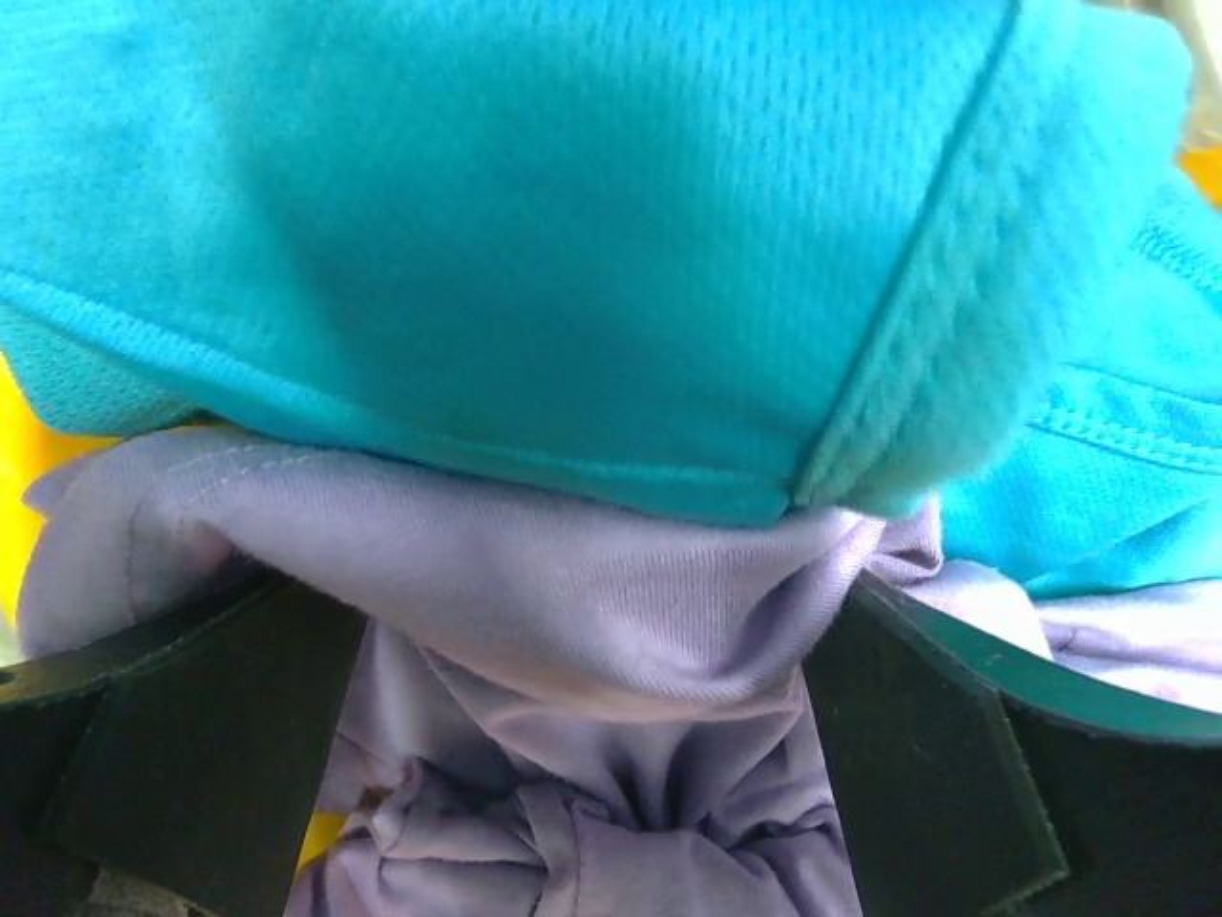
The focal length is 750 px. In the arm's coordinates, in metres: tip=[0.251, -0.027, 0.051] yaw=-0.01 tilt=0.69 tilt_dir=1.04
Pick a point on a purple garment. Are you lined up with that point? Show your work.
Purple garment: pixel (575, 629)
Spot straight below the gripper: (578, 552)
Offset right in the image ≈ -0.018 m
Offset up in the image ≈ 0.013 m (as if seen from straight overhead; perspective puts the point's pixel below the landing spot)
Image right, in the arm's axes = (cos(yaw), sin(yaw)) = (cos(-0.01), sin(-0.01)) = (1.000, -0.010)
Image up, in the arm's axes = (-sin(yaw), cos(yaw)) = (0.010, 1.000)
Move = offset right · image right + offset up · image up = -0.018 · (1.000, -0.010) + 0.013 · (0.010, 1.000) = (-0.018, 0.013) m
New position = tip + move = (0.251, -0.027) + (-0.018, 0.013) = (0.233, -0.014) m
Length of the move = √((-0.018)² + 0.013²) = 0.022 m
Lined up (within 0.02 m)? 0.022 ≥ 0.02, so no
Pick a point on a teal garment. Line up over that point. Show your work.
Teal garment: pixel (575, 232)
Spot straight below the gripper: (578, 552)
Offset right in the image ≈ -0.019 m
Offset up in the image ≈ 0.061 m
Image right, in the arm's axes = (cos(yaw), sin(yaw)) = (cos(-0.01), sin(-0.01)) = (1.000, -0.010)
Image up, in the arm's axes = (-sin(yaw), cos(yaw)) = (0.010, 1.000)
Move = offset right · image right + offset up · image up = -0.019 · (1.000, -0.010) + 0.061 · (0.010, 1.000) = (-0.018, 0.061) m
New position = tip + move = (0.251, -0.027) + (-0.018, 0.061) = (0.233, 0.034) m
Length of the move = √((-0.018)² + 0.061²) = 0.064 m
Lined up before moving (within 0.02 m)? 0.064 ≥ 0.02, so no
